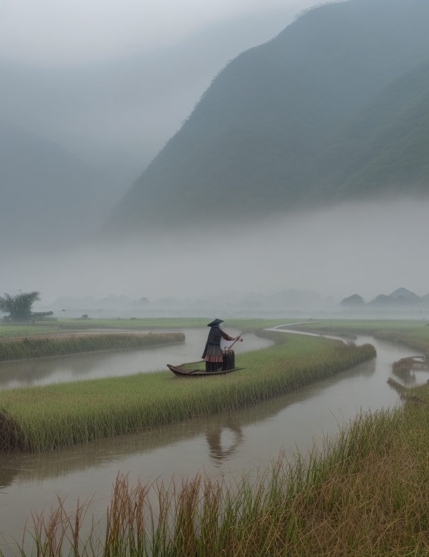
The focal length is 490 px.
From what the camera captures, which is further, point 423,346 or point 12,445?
point 423,346

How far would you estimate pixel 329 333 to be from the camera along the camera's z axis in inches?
1828

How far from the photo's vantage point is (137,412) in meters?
10.7

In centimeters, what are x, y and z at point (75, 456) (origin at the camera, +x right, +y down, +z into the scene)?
(-244, 313, 861)

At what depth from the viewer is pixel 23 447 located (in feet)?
29.5

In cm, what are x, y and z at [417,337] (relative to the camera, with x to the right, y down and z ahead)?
(1491, 436, 3612)

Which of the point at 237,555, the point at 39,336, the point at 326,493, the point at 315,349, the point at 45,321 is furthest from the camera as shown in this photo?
the point at 45,321

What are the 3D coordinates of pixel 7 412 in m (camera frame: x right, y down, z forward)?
(-4.00, 2.59, 9.47)

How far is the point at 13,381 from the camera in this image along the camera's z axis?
1914cm

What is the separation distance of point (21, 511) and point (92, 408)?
404cm

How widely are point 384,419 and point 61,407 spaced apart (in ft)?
21.3

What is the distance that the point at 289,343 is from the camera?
2839 centimetres

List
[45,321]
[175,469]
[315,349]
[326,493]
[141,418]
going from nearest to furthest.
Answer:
[326,493] → [175,469] → [141,418] → [315,349] → [45,321]

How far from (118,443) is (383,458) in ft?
17.2

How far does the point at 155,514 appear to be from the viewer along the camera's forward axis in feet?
19.8

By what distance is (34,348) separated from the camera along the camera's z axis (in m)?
27.8

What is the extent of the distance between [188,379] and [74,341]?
18379mm

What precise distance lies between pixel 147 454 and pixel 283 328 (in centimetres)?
4790

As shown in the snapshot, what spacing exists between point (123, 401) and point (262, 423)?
319cm

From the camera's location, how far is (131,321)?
228 feet

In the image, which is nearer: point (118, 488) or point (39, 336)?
point (118, 488)

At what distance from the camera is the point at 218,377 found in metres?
14.3
